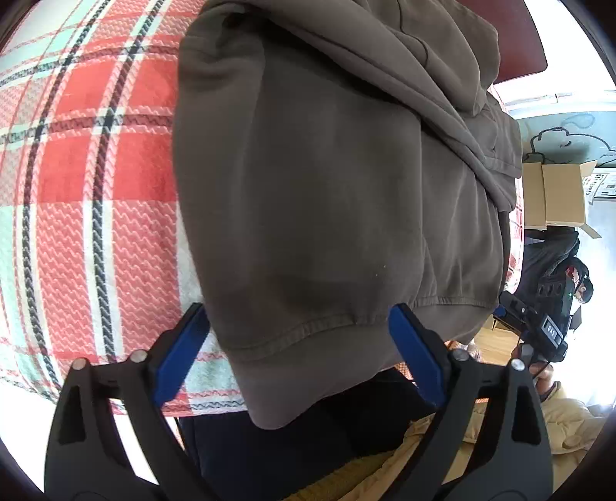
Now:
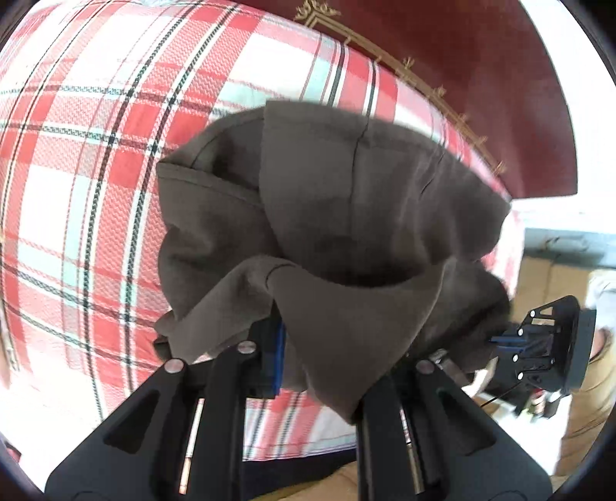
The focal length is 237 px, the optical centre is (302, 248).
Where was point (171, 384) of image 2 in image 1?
on the gripper
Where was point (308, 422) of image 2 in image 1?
hidden
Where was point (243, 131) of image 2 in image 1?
out of view
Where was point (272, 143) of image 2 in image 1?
out of view
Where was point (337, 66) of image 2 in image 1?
out of view
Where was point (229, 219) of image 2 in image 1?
out of view
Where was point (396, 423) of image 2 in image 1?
on the gripper
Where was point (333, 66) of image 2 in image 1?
out of view
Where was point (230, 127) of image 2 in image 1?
out of view
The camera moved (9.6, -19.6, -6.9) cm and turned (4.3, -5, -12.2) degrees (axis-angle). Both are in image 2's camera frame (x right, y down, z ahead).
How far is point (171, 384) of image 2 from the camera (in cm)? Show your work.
Match in image 1: it moves with the camera, so can't triangulate
Depth ~ 5.5 cm
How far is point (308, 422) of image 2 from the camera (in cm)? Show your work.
Match in image 1: hidden, so can't triangulate
Depth ~ 27.0 cm
